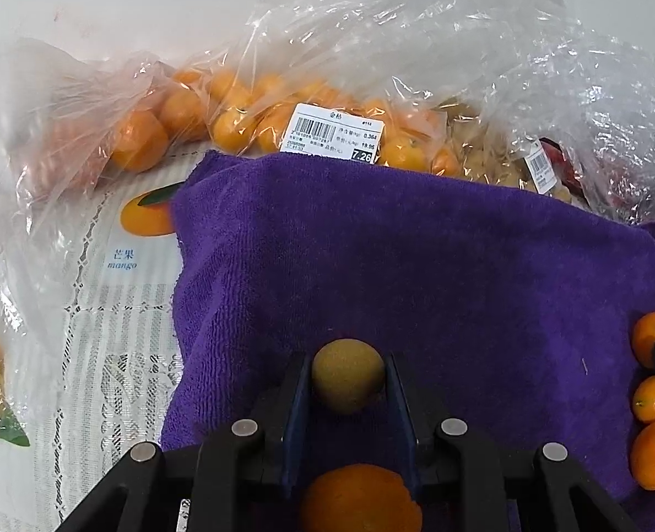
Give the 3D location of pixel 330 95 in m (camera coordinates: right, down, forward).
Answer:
(0.000, -0.112, 0.202)

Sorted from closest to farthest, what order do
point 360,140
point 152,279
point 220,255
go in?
point 220,255 < point 152,279 < point 360,140

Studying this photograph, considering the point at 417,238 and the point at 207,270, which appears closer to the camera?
the point at 207,270

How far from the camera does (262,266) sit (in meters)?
0.129

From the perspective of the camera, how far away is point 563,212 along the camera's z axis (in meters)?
0.180

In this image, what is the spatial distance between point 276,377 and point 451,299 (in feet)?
0.314

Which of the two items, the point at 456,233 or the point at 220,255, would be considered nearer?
the point at 220,255

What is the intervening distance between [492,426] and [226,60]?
0.867 feet

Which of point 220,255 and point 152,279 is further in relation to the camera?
point 152,279

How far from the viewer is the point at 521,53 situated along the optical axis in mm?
200

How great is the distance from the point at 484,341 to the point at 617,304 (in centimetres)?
14.1

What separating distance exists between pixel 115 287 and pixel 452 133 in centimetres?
23.1

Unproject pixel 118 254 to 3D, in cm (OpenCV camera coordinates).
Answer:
(-10.9, -0.7, 15.3)

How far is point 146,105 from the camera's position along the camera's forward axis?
0.176 m

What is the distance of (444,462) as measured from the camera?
2.58 inches

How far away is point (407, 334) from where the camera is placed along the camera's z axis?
5.83 inches

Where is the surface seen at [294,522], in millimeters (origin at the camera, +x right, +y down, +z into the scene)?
(-13, 87, 92)

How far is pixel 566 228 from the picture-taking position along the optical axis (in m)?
0.185

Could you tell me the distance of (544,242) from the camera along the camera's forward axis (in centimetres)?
18.9

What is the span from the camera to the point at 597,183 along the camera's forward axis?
0.707 feet

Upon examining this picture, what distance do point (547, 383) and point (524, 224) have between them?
9.6cm

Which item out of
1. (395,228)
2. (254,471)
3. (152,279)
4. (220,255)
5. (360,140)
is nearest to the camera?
(254,471)

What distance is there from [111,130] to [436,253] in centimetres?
19.9
